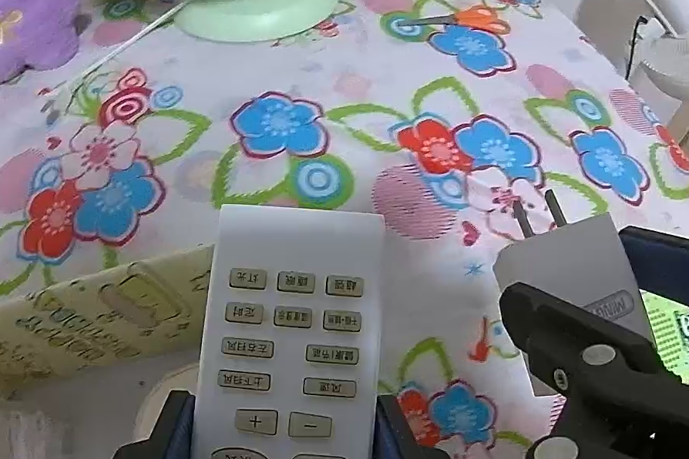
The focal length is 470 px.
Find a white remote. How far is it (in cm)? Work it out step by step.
Position in the image: (284, 419)
Opposite edges: (193, 423), (371, 441)
Size in pixels = √((371 − 193)² + (441 − 423)²) = 179 px
True size ≈ 4.3 cm
Depth = focal length × true size / size in pixels = 470 × 4.3 / 179 = 11.3 cm
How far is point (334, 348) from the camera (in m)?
0.11
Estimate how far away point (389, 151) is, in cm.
34.0
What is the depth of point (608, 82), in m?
0.38
